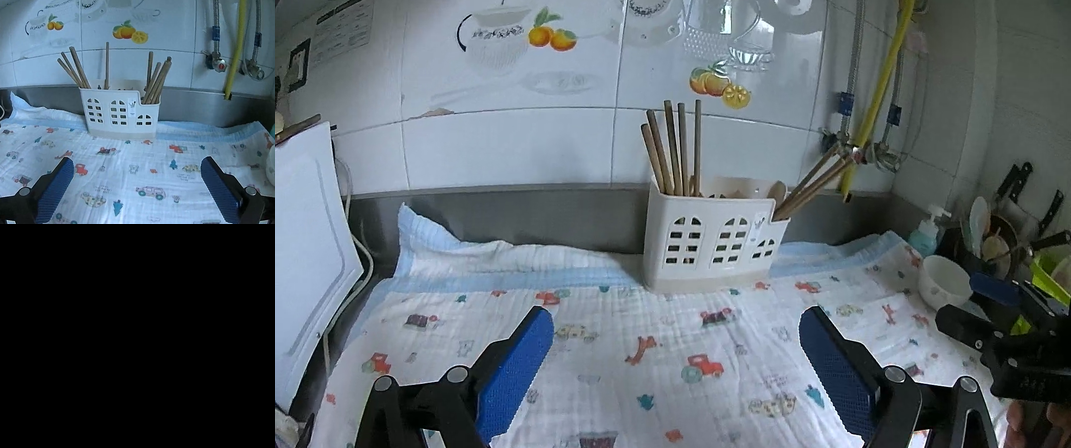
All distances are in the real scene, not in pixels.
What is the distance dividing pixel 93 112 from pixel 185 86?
0.274m

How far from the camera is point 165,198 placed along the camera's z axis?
25.5 cm

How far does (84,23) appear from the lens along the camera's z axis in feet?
1.299

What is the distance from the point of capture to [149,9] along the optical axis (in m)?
0.365

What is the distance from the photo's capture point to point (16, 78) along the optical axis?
1.625 ft

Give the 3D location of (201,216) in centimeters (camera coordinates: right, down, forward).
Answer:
(11.2, 18.0, 21.4)

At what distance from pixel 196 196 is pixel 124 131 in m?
0.237

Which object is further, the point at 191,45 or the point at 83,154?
the point at 191,45

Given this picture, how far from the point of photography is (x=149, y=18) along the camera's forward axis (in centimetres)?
37.8

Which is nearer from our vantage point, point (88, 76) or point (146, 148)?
point (146, 148)

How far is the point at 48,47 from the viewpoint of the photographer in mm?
433

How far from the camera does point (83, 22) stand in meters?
0.394

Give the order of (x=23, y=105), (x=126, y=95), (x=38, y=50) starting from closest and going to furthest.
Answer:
(x=126, y=95) < (x=38, y=50) < (x=23, y=105)

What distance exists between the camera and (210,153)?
1.183 feet

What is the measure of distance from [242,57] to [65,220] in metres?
0.581

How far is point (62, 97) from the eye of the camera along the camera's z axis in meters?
0.487

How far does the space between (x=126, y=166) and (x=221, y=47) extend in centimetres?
41.0

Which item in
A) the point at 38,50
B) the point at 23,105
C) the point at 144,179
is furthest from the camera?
the point at 23,105

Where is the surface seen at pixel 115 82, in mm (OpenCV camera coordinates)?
(-56, -76, 407)

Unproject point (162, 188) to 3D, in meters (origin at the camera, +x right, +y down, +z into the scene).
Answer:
(0.048, 0.147, 0.276)

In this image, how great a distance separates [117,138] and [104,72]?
200 millimetres

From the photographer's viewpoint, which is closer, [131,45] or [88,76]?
[131,45]

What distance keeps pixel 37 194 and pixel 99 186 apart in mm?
240
